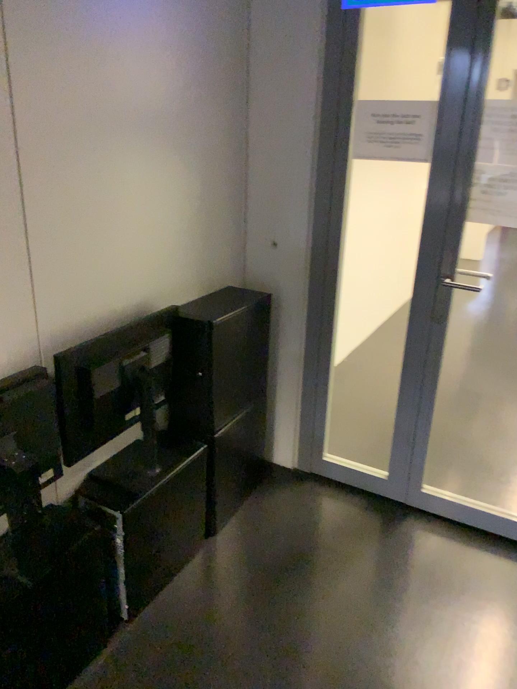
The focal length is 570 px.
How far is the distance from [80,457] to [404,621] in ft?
4.00

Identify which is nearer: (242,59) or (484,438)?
(242,59)

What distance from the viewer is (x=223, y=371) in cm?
228

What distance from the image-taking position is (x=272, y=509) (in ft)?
8.22

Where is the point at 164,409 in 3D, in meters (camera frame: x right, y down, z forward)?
(-0.32, 0.25, 1.96)

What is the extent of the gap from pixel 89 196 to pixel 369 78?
2.74m

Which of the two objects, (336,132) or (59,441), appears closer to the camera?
(59,441)

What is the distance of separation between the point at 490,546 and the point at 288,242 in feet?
4.93

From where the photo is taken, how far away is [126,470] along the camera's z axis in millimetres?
1906

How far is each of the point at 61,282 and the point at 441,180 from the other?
4.45 feet

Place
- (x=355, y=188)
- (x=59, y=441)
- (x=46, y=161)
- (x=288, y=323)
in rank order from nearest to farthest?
(x=46, y=161), (x=59, y=441), (x=288, y=323), (x=355, y=188)

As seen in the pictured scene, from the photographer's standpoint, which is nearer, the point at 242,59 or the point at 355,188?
the point at 242,59

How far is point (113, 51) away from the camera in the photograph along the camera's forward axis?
1625 millimetres

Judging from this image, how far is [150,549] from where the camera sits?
1.96 metres

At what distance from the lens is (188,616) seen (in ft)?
6.35

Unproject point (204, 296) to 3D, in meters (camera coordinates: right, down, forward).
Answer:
(-0.22, -0.17, 2.34)

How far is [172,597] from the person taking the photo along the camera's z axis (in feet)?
6.60

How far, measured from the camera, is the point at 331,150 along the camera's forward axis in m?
2.24

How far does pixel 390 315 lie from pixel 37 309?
12.3ft

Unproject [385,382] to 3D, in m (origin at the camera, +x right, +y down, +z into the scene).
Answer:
(0.85, 0.30, 3.80)

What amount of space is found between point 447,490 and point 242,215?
1522mm

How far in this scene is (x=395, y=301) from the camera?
4.93 meters

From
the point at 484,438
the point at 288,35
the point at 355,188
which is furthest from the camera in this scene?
the point at 355,188
